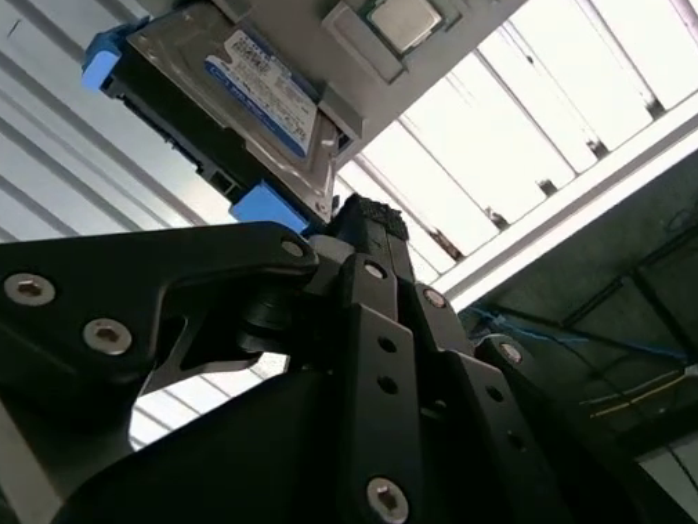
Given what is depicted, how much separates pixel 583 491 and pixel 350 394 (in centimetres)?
4.8

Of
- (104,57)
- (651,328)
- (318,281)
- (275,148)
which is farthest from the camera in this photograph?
(651,328)

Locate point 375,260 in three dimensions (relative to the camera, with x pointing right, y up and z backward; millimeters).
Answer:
(6, 0, -127)

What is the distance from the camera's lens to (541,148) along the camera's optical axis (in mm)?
369

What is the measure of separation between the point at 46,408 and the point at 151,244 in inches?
1.29

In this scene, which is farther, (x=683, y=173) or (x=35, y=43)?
(x=683, y=173)

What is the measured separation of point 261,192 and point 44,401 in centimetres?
15.1

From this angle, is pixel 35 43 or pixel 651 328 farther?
pixel 651 328

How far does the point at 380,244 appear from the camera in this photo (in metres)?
0.144

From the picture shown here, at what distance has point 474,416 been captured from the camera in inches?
3.40

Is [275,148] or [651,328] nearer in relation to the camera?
[275,148]

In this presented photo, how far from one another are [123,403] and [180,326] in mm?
26

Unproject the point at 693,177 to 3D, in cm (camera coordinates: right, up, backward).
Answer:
(78.1, 19.2, -125.6)

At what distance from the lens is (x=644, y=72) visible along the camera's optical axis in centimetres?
34.1

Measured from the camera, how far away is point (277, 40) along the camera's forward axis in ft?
1.066

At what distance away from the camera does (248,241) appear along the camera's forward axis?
0.107 meters

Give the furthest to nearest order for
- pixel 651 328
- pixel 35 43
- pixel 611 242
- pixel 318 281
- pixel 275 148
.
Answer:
pixel 651 328 > pixel 611 242 > pixel 35 43 > pixel 275 148 > pixel 318 281

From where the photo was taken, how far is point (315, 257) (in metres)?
0.115

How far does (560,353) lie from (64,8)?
1445mm

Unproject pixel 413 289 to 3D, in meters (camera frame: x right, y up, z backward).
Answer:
(0.015, -0.006, -0.127)

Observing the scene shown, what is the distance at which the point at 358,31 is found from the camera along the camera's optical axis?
12.43 inches

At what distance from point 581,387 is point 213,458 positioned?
5.481 feet

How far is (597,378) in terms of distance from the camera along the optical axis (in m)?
1.543
